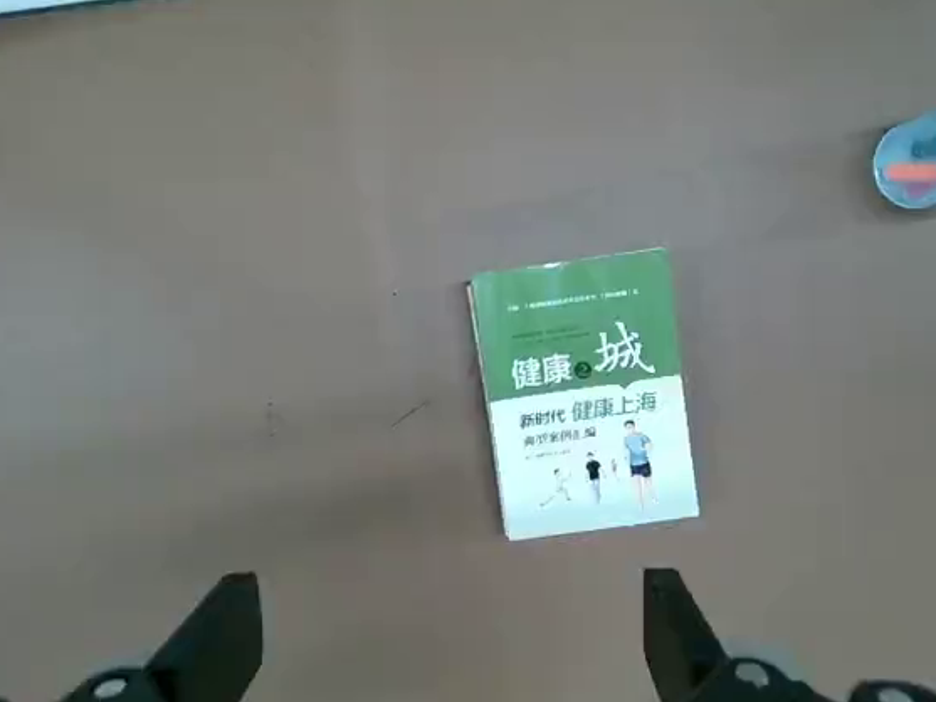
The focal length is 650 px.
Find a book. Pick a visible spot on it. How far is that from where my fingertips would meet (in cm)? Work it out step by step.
Where the fingertips would meet: at (457, 573), depth ≈ 15.6 cm
Book: at (575, 335), depth ≈ 57.4 cm
Ahead = object depth - fingertip depth = 57.4 - 15.6 = 41.8 cm
Right of the fingertips ≈ 8.1 cm
Down from the fingertips ≈ -6.4 cm
Distance = sqrt(ahead^2 + right^2 + down^2) = sqrt(41.8^2 + 8.1^2 + (-6.4)^2) = 43.1 cm
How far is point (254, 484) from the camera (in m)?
0.616
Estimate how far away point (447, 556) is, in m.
0.621
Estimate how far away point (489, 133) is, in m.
0.608
